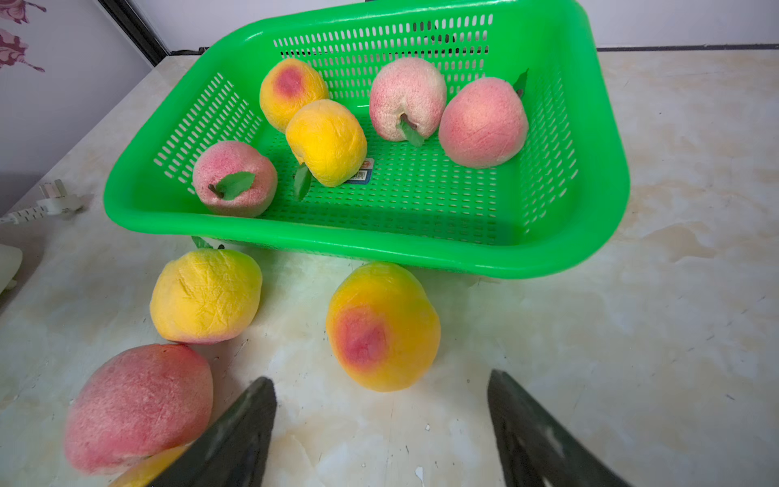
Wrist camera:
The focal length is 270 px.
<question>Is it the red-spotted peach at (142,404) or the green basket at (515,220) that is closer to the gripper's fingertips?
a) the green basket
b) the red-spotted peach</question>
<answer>b</answer>
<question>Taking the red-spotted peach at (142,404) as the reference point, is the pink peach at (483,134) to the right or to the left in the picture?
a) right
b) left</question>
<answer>a</answer>
